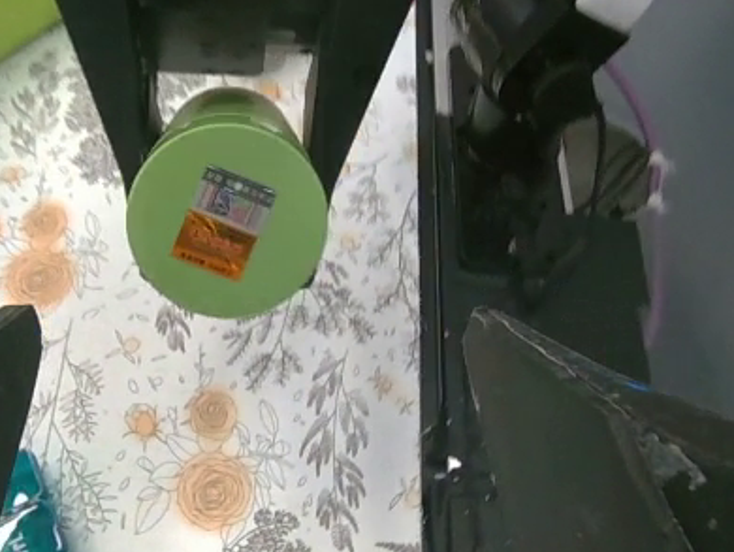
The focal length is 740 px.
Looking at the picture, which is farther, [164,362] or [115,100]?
[164,362]

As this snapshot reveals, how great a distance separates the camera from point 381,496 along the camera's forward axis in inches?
15.50

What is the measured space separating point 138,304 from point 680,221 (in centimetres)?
35.3

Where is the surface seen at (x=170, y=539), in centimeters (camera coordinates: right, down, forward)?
(-9.9, 13.3, 36.8)

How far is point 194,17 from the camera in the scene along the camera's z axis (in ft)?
0.741

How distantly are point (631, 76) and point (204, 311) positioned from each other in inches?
19.23

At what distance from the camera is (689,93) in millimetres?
575

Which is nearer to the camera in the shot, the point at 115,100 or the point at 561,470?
the point at 561,470

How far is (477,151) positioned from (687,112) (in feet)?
0.578

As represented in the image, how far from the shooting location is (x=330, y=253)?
0.467 metres

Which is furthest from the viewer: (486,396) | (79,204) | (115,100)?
(79,204)

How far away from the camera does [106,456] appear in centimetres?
38.4

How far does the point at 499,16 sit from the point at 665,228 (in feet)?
0.625

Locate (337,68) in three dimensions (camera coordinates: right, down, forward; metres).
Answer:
(-0.008, -0.060, 0.211)

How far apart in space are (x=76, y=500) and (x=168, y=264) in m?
0.250

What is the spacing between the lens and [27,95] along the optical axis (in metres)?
0.507

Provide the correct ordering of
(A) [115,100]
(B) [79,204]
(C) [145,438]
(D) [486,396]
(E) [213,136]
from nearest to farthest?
1. (D) [486,396]
2. (E) [213,136]
3. (A) [115,100]
4. (C) [145,438]
5. (B) [79,204]

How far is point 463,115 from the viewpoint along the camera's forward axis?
525mm

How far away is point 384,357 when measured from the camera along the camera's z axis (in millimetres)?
435

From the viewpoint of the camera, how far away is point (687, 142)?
21.60 inches

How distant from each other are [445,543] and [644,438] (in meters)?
0.322

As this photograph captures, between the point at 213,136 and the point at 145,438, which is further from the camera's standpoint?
the point at 145,438

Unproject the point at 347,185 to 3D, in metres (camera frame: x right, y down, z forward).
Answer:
(-0.014, -0.061, 0.496)
